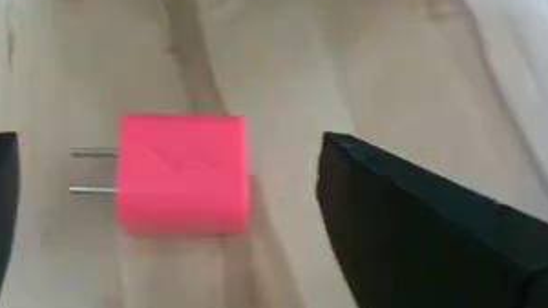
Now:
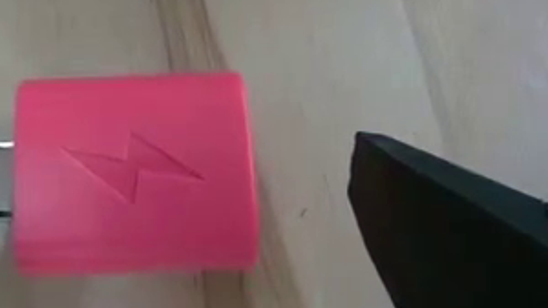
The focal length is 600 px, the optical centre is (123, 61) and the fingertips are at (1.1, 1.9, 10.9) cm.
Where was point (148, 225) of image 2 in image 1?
[190, 189]
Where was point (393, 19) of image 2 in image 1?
[330, 86]
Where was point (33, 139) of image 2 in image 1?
[129, 142]
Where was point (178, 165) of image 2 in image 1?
[205, 160]
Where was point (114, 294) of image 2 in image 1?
[169, 256]
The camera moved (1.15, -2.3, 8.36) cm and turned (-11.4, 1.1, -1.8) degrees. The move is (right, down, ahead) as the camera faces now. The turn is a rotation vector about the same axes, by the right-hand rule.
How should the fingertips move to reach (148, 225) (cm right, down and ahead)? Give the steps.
In image 1: (190, 189)
Lens distortion: small
With the camera's turn undone = (190, 189) rotated by (11.4, -1.1, 1.8) degrees = (175, 69)
Shift in y = 69 - 225 = -156 px
Pixels from centre = 69 - 61 = 8 px
Depth = (focal length × move down - pixels from centre × move ahead) / shift = (600 × (-2.3) - 8 × 8.36) / (-156) = (-1380 - 66.88) / (-156) = -1446.88 / (-156) = 9.3 cm
Right of the camera = (x - centre x) × depth / focal length = (148 - 123) × 9.3 / 600 = 0.4 cm
Down from the camera = (y - centre y) × depth / focal length = (225 - 61) × 9.3 / 600 = 2.5 cm
Offset = (right, down, depth) - fingertips = (0.4, 2.5, 9.3) - (1.1, 1.9, 10.9) = (-0.7, 0.6, -1.6) cm
Is that point where the fingertips would close? yes
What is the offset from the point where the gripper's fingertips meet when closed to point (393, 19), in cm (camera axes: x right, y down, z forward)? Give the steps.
In image 1: (330, 86)
Lens distortion: small
With the camera's turn undone = (330, 86) rotated by (11.4, -1.1, 1.8) degrees = (320, -28)
Shift in x = 320 - 393 = -73 px
Pixels from centre = 320 - 123 = 197 px
Depth = (focal length × move right - pixels from centre × move ahead) / shift = (600 × 1.15 - 197 × 8.36) / (-73) = (690 - 1646.92) / (-73) = -956.92 / (-73) = 13.1 cm
Right of the camera = (x - centre x) × depth / focal length = (393 - 123) × 13.1 / 600 = 5.9 cm
Down from the camera = (y - centre y) × depth / focal length = (19 - 61) × 13.1 / 600 = -0.9 cm
Offset = (right, down, depth) - fingertips = (5.9, -0.9, 13.1) - (1.1, 1.9, 10.9) = (4.8, -2.8, 2.2) cm
Is that point where the fingertips would close? no
